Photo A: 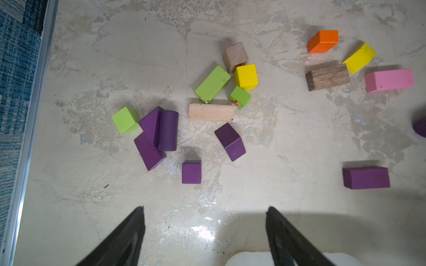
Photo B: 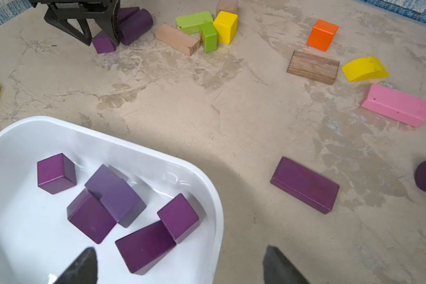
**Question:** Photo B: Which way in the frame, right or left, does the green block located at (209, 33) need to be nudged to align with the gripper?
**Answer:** left

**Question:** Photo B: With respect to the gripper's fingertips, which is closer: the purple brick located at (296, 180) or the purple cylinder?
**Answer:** purple brick

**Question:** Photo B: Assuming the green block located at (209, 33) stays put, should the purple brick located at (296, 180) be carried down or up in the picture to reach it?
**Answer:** up

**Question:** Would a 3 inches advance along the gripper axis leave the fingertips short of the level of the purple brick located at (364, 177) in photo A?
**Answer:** yep

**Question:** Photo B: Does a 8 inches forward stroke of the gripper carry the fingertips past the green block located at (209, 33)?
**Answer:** nope

